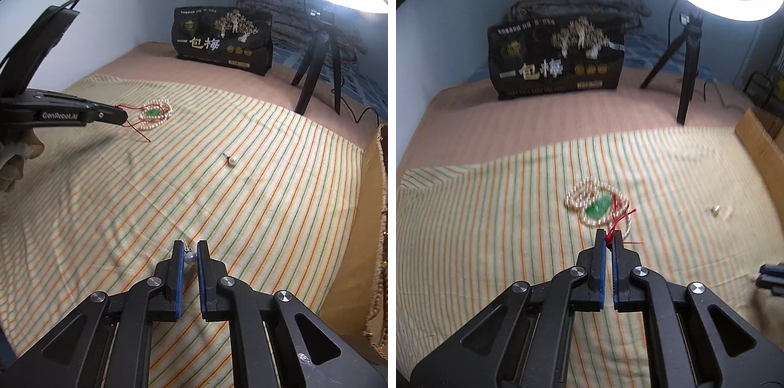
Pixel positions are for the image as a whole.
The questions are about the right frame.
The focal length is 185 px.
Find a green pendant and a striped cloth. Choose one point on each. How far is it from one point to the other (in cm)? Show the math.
Green pendant: at (597, 209), depth: about 17.7 cm
Striped cloth: at (487, 239), depth: about 14.4 cm
Gap across the image: about 10.9 cm
Depth gap = 17.7 - 14.4 = 3.3 cm
Straight-line distance = sqrt(gap across the image^2 + depth gap^2) = sqrt(10.9^2 + 3.3^2) = 11.4 cm
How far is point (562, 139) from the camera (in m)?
0.228
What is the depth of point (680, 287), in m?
0.071
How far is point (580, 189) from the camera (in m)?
0.187
